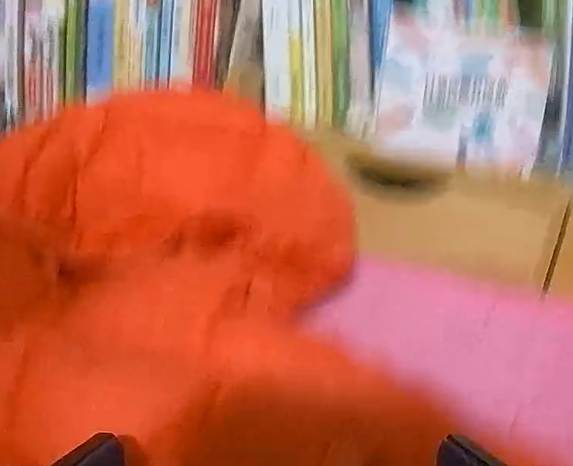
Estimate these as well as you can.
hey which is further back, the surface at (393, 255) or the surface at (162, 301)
The surface at (393, 255) lies farther out.
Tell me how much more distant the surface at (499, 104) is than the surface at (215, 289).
10.9 cm behind.
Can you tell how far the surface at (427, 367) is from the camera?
That's 30.4 cm.
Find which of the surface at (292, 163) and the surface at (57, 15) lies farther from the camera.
My answer is the surface at (57, 15).
